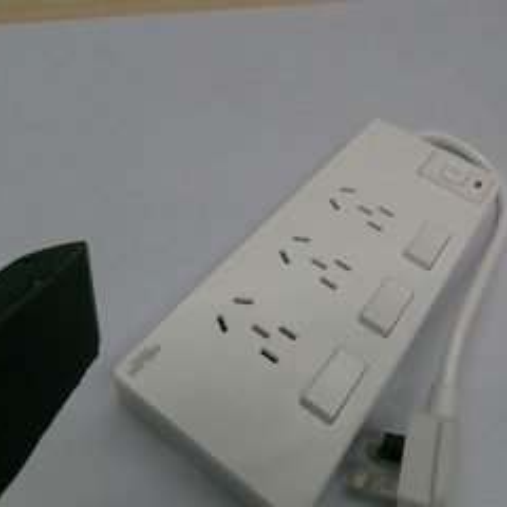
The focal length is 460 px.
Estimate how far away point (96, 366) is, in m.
0.19
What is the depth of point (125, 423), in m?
0.18
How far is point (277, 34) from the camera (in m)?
0.37
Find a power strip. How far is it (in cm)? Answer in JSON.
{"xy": [254, 377], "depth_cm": 17.4}
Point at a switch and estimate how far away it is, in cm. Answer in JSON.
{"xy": [328, 391], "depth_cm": 17.1}
